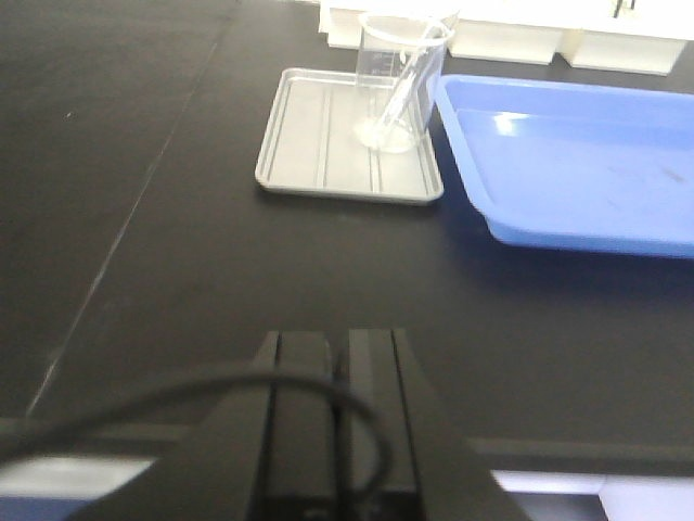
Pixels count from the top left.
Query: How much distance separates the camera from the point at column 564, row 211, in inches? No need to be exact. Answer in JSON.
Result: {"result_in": 17}
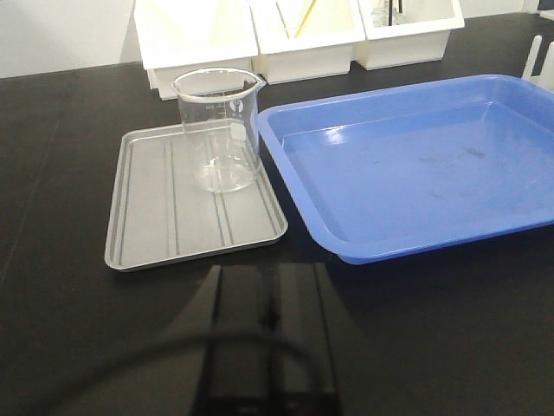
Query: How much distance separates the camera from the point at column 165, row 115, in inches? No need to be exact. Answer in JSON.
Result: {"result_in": 23}
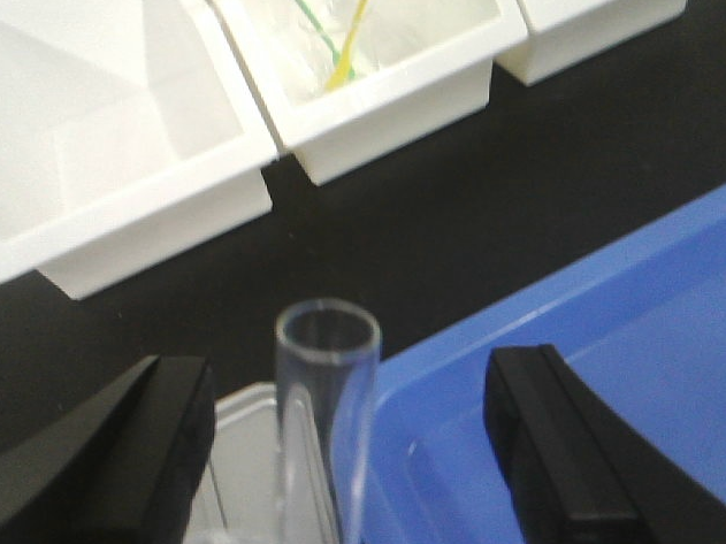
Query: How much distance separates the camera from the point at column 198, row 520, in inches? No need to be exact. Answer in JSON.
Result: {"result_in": 10}
